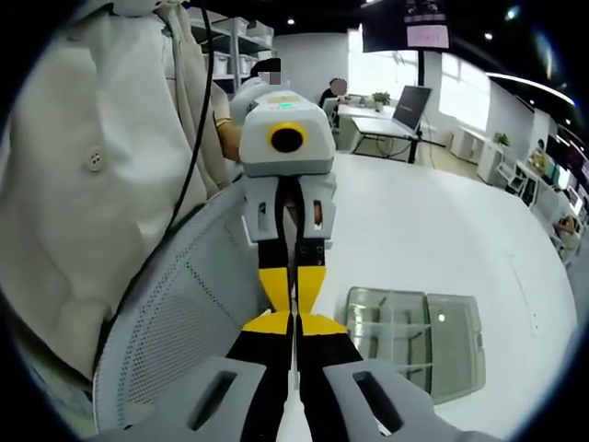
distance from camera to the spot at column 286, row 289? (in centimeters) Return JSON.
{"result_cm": 13.0}
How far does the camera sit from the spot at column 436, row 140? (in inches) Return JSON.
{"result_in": 134.0}
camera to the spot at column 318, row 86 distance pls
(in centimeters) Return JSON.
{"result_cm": 362.4}
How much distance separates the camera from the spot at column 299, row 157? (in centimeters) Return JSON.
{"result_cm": 14.3}
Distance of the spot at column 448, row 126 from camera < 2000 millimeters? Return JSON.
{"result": false}
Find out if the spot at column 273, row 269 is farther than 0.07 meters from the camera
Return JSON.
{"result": true}
